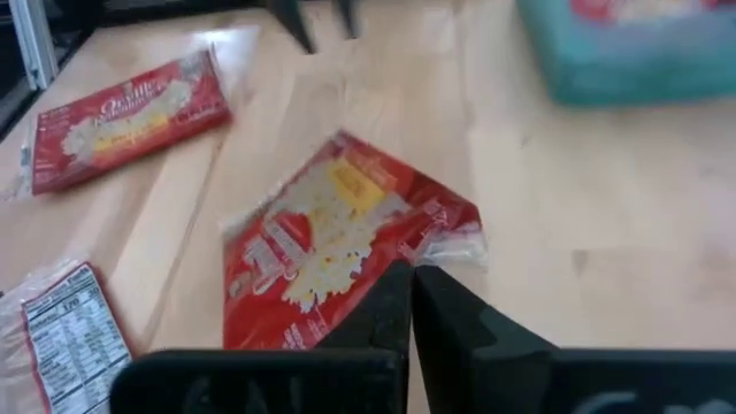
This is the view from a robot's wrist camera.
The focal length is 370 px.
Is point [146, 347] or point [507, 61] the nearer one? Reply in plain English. Measured from the camera, the closer of point [146, 347] and point [507, 61] is point [146, 347].
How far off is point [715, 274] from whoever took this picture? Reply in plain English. Point [715, 274] is at a depth of 0.183 meters.
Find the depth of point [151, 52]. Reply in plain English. In camera coordinates, point [151, 52] has a depth of 0.390 meters.
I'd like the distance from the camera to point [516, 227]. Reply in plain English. The z-distance from the camera to point [516, 227] is 0.214 meters.
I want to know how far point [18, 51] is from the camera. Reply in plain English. The z-distance from the camera to point [18, 51] is 0.434 meters.
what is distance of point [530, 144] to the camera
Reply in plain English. From the viewpoint of this photo, point [530, 144] is 0.246 meters away.
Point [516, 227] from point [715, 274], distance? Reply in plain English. Taking depth into account, point [516, 227] and point [715, 274] are 0.095 meters apart.
